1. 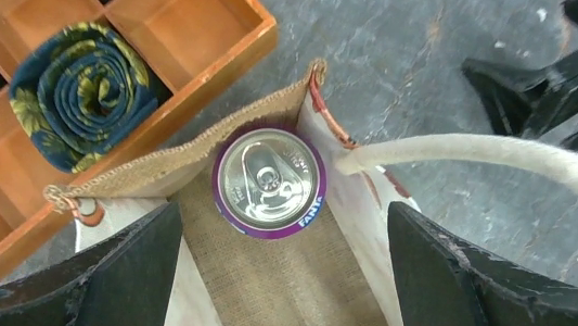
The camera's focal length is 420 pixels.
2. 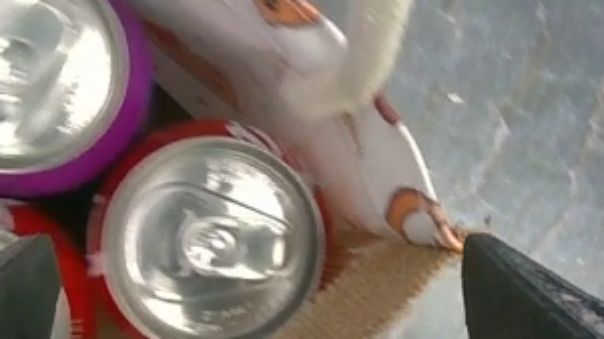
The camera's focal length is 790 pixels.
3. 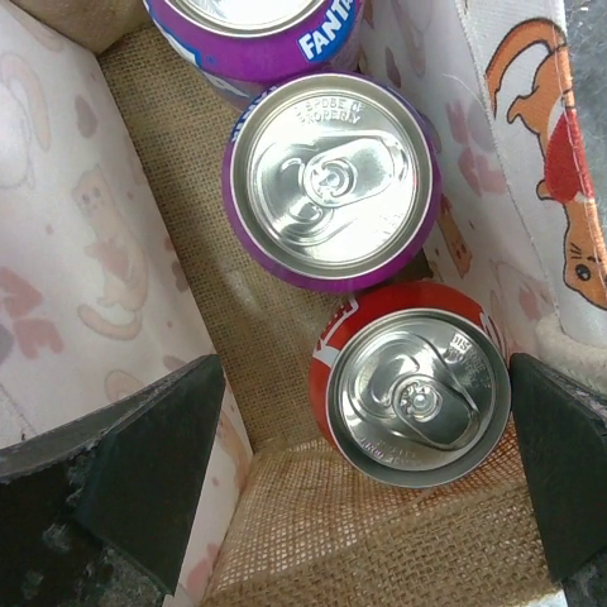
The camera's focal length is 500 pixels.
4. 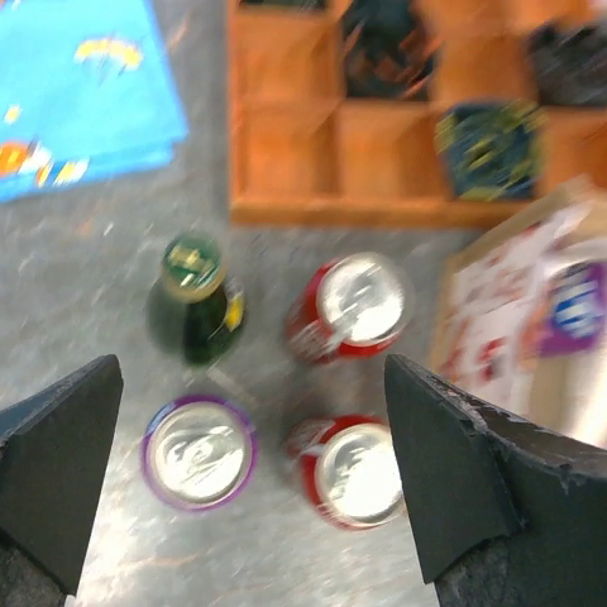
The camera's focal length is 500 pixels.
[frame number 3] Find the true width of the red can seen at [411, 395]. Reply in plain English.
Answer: I'd estimate 57 mm.
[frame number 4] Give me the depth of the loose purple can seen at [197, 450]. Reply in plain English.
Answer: Approximately 271 mm.
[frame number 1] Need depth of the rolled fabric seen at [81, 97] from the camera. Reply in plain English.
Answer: Looks like 304 mm.
